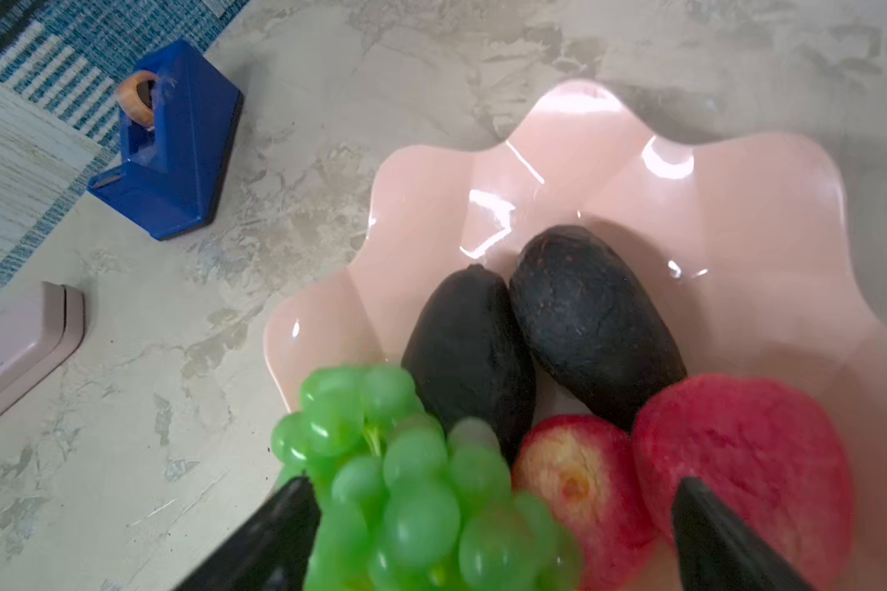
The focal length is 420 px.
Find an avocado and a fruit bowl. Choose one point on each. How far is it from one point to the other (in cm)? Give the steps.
Avocado: pixel (594, 327), depth: about 16.6 cm
Fruit bowl: pixel (722, 220), depth: about 17.6 cm
Offset across the image: about 6.9 cm
Depth offset = 17.6 - 16.6 = 1.0 cm
Straight-line distance = sqrt(offset across the image^2 + depth offset^2) = sqrt(6.9^2 + 1.0^2) = 7.0 cm
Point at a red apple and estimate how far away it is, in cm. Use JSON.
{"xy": [572, 467], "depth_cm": 14.8}
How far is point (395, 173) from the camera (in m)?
0.221
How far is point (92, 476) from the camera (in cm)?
29.4
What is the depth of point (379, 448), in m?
0.133
